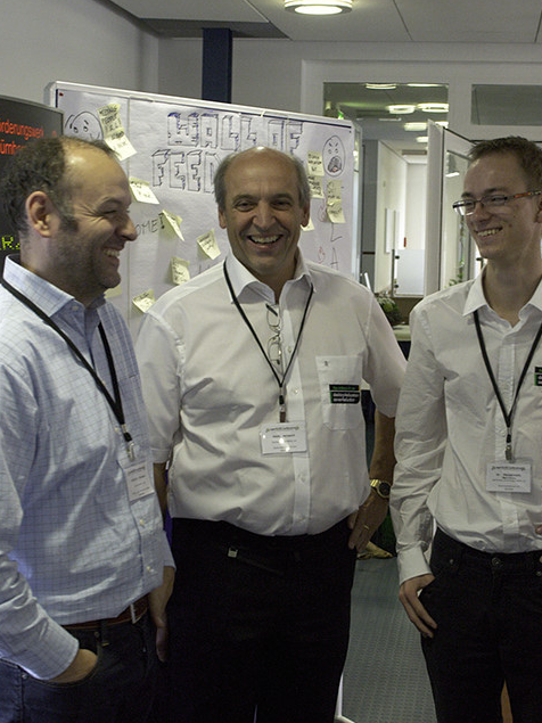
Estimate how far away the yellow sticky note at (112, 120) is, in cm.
306.4
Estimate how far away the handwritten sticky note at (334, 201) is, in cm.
382.4
